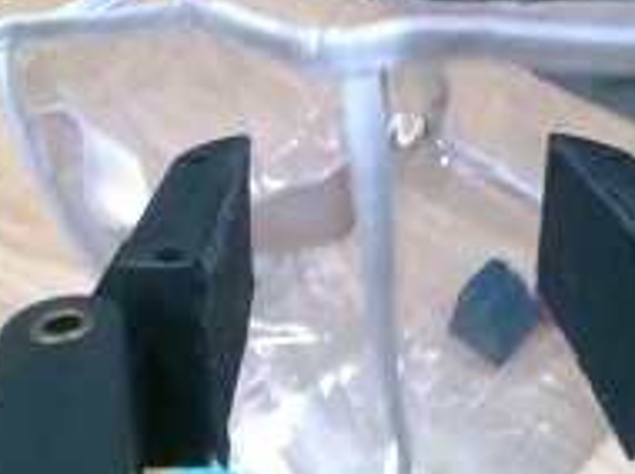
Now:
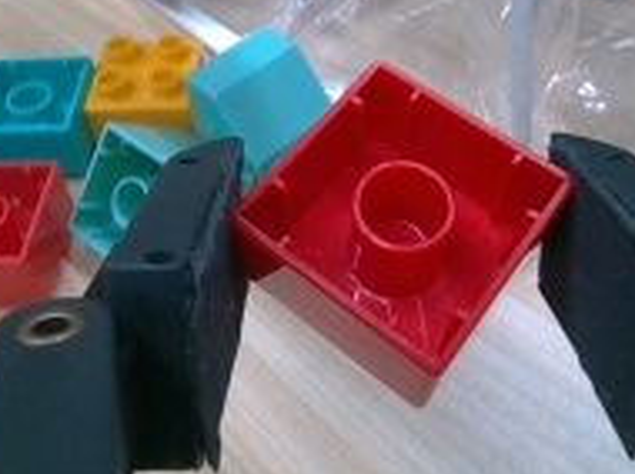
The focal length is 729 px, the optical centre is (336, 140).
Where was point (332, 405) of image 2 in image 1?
out of view
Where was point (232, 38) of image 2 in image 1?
hidden
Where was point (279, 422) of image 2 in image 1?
out of view
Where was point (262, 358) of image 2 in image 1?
out of view
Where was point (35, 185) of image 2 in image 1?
out of view
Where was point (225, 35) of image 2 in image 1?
hidden
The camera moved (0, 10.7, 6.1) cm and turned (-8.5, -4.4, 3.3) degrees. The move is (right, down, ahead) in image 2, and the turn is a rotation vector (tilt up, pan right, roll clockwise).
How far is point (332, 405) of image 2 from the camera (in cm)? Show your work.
In image 1: out of view, so can't triangulate
Depth by eye ≈ 16.9 cm
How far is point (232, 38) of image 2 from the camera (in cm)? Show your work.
In image 1: hidden, so can't triangulate
Depth by eye ≈ 25.8 cm
